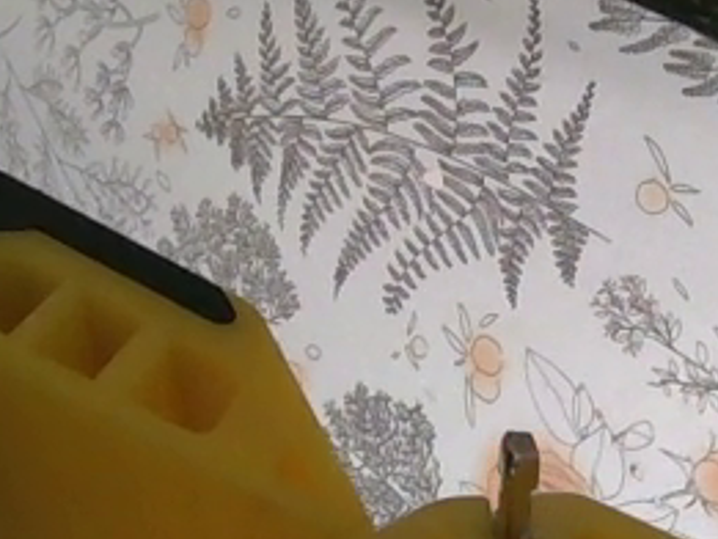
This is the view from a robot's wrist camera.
- distance from camera to pixel [570, 419]? In cm, please.
- 26.5 cm
- Between pixel [180, 166] and pixel [122, 427], how far is it? In cm, please.
- 26.7 cm
- Pixel [122, 427] vs pixel [518, 141]: is the first one nearer the camera? Yes or no?
- Yes
- Which one's nearer, pixel [383, 405] or pixel [116, 287]?
- Pixel [116, 287]
- Which of pixel [488, 336] and pixel [180, 166] is the camera farther from?
- Pixel [180, 166]
- How far does pixel [518, 141] sit from pixel [383, 405]? In cm, please.
- 9.2 cm
